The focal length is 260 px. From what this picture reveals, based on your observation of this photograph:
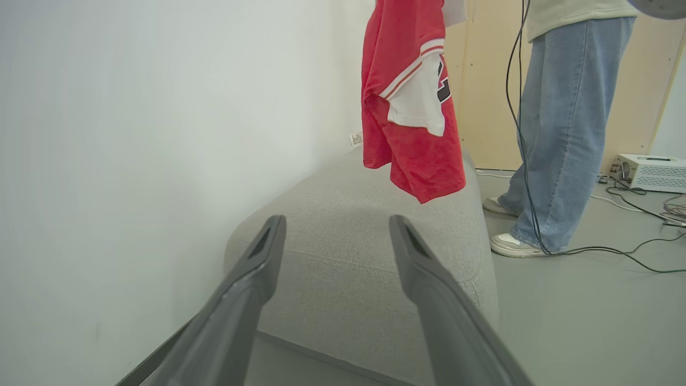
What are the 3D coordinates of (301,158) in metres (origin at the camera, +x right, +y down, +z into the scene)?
(-0.186, -0.206, 1.173)

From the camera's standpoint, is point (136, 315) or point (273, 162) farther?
point (273, 162)

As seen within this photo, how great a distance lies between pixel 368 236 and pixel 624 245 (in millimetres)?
1276

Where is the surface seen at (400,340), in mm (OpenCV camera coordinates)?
(103, 245, 464)

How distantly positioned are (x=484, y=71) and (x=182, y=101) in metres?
2.021

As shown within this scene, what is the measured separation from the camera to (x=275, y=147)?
3.298 feet

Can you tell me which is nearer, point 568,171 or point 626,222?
point 568,171

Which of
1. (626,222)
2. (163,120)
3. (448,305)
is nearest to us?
(448,305)

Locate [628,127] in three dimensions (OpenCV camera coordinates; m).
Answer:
(1.920, -0.513, 1.645)

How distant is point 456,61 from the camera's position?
1.932 meters

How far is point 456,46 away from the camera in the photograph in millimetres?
1900

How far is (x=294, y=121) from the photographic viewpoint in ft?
3.580

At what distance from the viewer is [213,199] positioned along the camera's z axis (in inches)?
30.68

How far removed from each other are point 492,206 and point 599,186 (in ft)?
3.085

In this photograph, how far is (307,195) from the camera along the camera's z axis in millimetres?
715

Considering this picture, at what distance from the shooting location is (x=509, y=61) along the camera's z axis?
1.721 m

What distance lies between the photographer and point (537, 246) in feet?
3.285

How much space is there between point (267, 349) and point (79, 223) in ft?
1.748

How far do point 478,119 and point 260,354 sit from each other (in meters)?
2.109

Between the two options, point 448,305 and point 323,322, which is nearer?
point 448,305

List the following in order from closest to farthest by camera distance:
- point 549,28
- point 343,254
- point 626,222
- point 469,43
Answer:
point 343,254 → point 549,28 → point 626,222 → point 469,43

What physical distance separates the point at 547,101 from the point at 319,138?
0.917 metres

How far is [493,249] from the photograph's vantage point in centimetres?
105.1
